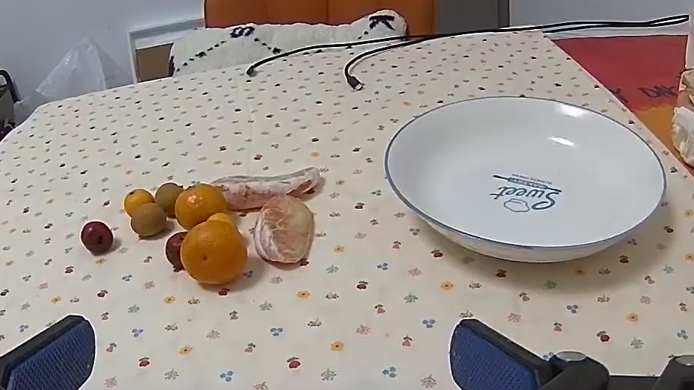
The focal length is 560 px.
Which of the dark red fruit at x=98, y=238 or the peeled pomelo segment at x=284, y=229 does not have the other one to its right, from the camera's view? the peeled pomelo segment
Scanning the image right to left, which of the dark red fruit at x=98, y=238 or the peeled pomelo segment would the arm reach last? the dark red fruit
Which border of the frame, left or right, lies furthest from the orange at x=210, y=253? right
